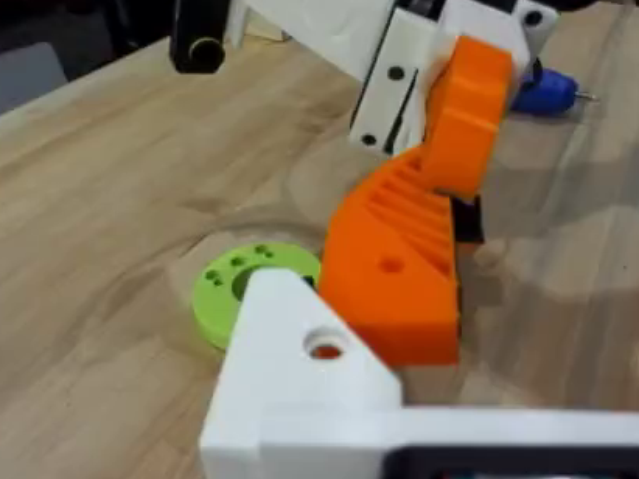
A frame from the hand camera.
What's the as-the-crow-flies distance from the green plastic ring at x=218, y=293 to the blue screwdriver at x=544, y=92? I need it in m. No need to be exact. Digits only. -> 0.38
